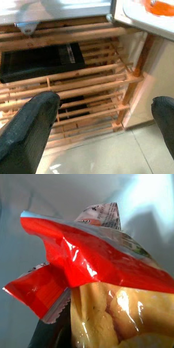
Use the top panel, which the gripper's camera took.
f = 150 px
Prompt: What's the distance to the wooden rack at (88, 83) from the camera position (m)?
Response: 0.489 m

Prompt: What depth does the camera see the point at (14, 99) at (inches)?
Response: 17.9 in

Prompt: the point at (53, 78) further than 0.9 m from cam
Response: no

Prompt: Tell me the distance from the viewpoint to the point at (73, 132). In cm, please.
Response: 82.9 cm

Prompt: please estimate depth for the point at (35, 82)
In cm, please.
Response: 46.3 cm

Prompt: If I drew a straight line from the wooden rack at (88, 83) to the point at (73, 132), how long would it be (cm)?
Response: 44.0 cm

